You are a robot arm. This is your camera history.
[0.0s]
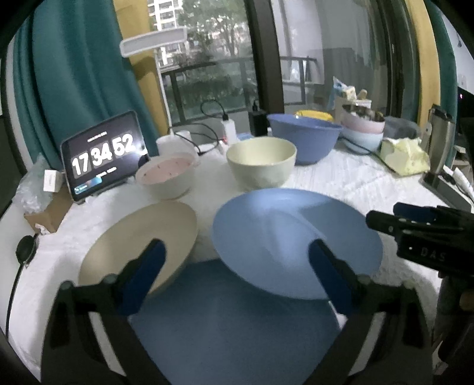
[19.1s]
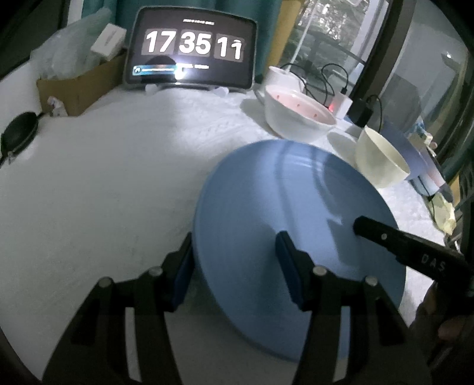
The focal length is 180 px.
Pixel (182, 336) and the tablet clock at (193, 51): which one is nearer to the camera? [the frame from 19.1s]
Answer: pixel (182, 336)
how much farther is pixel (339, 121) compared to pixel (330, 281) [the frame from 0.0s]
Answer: around 403 mm
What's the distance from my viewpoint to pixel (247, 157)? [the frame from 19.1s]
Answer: around 155 mm
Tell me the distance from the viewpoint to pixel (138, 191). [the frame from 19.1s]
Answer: around 142 mm
